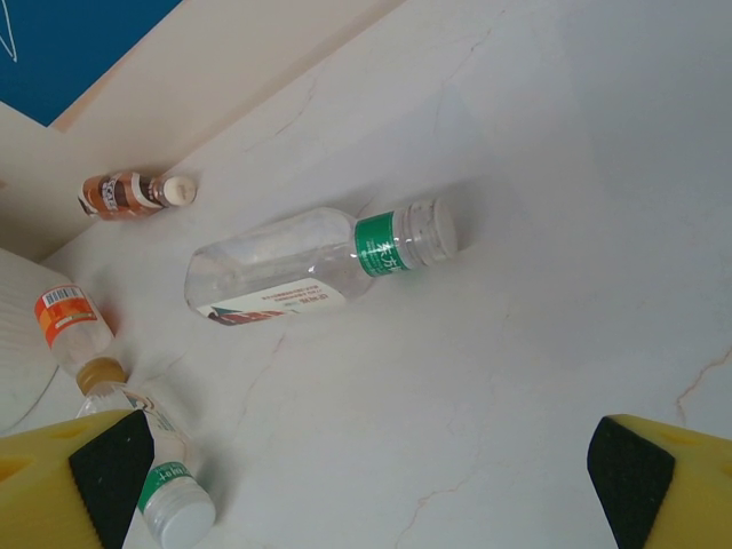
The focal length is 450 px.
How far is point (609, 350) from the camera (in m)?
0.230
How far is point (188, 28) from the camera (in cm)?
44.8
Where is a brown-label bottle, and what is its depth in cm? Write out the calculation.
Pixel: (128, 195)
Edges: (137, 173), (137, 217)
Apparent size = 217 - 173 = 44 px
True size ≈ 5.3 cm
Distance from the camera = focal length * true size / apparent size = 450 * 5.3 / 44 = 54.2 cm
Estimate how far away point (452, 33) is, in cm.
38.7
